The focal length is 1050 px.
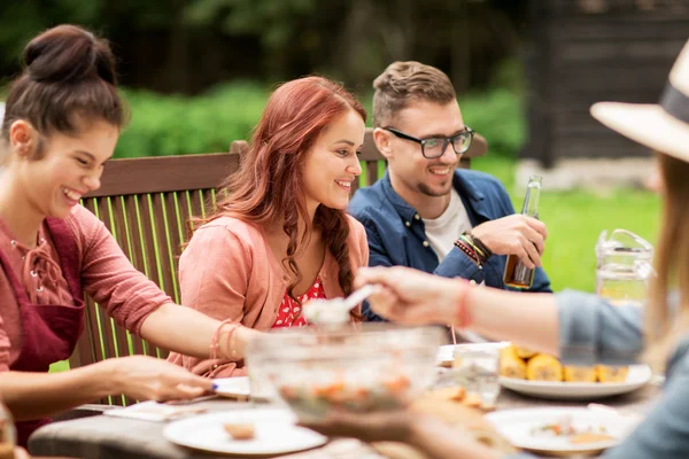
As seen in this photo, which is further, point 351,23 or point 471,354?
point 351,23

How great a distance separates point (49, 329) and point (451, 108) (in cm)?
187

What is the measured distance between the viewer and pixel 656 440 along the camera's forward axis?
157 cm

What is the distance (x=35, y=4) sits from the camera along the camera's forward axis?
22.0 meters

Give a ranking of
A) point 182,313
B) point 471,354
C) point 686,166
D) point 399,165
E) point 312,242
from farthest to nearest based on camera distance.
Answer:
1. point 399,165
2. point 312,242
3. point 182,313
4. point 471,354
5. point 686,166

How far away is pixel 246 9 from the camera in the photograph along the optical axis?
20.7 meters

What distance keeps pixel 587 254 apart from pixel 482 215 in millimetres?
4829

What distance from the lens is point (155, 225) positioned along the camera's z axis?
3.55 m

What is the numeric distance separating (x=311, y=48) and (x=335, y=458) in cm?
2027

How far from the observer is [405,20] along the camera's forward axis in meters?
20.6

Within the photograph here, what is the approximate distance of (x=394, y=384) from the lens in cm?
162

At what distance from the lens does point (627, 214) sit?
10.5 meters

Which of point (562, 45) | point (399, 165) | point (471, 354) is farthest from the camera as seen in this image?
point (562, 45)

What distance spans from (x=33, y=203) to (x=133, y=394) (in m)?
0.56

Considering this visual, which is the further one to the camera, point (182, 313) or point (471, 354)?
point (182, 313)

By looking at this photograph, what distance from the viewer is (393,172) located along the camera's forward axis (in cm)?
400

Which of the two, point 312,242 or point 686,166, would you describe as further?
point 312,242

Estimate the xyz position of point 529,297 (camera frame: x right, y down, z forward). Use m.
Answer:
(0.34, 0.13, 1.95)

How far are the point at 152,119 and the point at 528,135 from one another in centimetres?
470

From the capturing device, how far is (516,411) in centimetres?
210

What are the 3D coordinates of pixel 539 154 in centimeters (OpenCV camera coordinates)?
(242, -93, 1302)

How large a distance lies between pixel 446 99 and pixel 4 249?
6.30 ft

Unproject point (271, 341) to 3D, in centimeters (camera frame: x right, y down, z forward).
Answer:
(-11, 18, 165)
